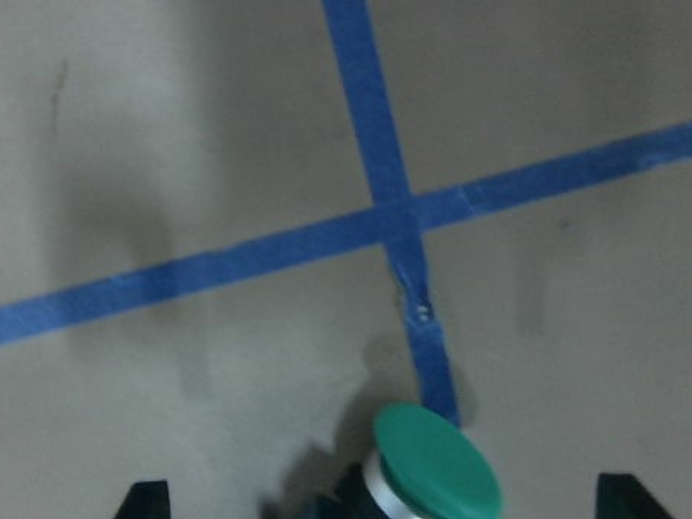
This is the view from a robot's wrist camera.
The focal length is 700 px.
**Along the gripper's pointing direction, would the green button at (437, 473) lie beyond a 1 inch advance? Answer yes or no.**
No

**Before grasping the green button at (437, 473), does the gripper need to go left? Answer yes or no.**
No

